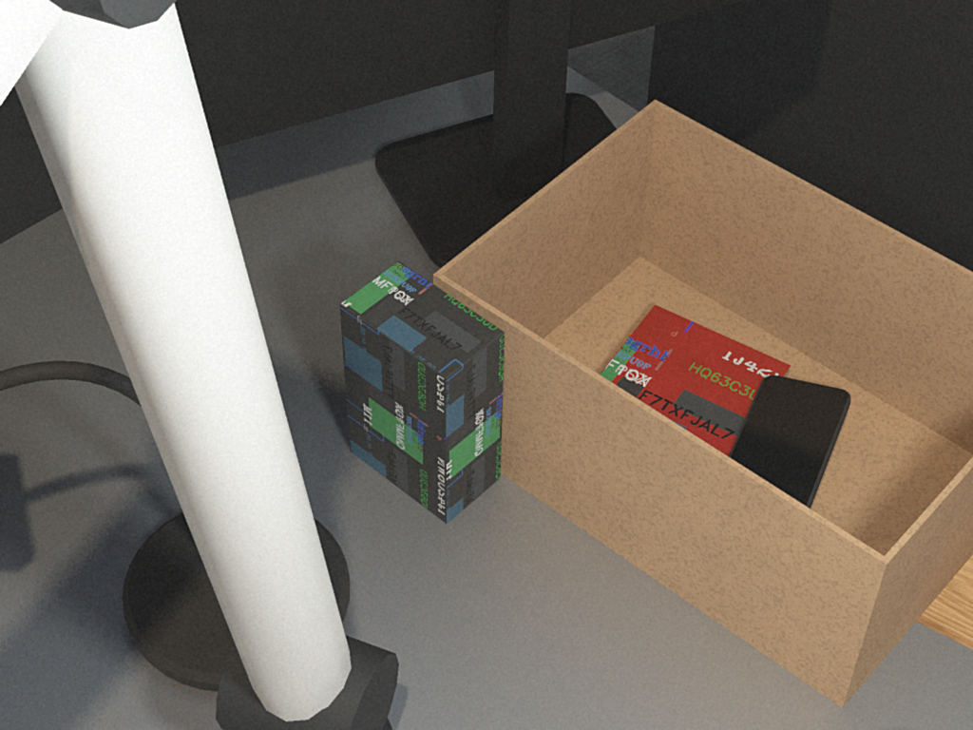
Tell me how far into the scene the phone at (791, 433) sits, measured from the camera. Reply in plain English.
Roughly 1.4 m.

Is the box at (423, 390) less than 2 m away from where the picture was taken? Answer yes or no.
yes

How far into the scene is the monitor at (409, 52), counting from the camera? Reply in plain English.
Looks like 1.4 m.

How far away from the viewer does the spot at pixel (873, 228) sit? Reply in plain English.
Close to 1.3 m.

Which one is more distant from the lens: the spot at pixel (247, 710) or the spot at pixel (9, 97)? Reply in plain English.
That would be the spot at pixel (9, 97).

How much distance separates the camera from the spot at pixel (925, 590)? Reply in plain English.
It's roughly 1.3 m from the lens.

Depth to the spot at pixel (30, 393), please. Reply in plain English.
1.4 m, roughly.

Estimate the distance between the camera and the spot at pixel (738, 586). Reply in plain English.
Depth: 1.2 m.

